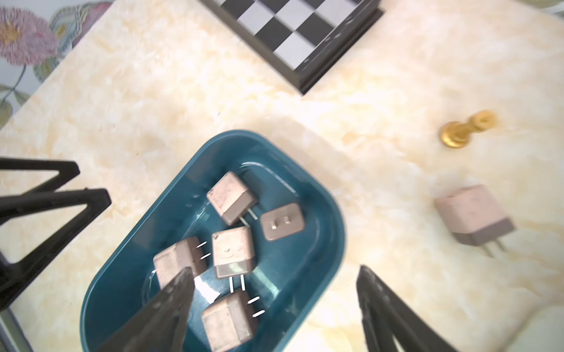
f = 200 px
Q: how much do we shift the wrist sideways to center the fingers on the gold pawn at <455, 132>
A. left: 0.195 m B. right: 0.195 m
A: B. right: 0.195 m
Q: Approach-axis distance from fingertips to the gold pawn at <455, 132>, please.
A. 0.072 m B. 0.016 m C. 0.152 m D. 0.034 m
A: C. 0.152 m
